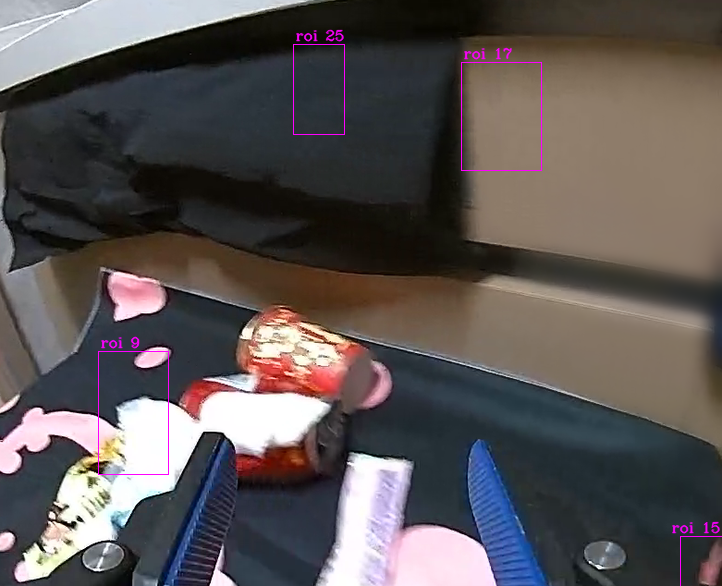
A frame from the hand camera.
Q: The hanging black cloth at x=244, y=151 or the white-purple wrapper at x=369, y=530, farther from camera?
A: the hanging black cloth
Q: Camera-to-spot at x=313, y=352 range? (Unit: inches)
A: about 15.7 inches
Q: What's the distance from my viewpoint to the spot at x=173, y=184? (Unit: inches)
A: about 17.1 inches
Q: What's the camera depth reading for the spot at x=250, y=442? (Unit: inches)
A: about 12.6 inches
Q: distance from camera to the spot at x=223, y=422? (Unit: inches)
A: about 13.1 inches
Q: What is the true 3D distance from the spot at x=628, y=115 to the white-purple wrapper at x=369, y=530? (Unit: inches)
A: about 10.6 inches
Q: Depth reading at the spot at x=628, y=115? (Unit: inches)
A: about 10.3 inches
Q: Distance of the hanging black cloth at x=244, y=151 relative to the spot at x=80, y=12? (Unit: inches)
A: about 9.7 inches
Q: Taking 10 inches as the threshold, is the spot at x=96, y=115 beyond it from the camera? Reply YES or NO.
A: YES
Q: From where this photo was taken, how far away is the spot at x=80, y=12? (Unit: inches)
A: about 16.7 inches
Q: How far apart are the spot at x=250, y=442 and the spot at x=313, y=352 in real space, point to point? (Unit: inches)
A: about 3.8 inches
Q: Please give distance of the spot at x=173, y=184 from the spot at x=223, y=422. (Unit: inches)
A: about 8.1 inches
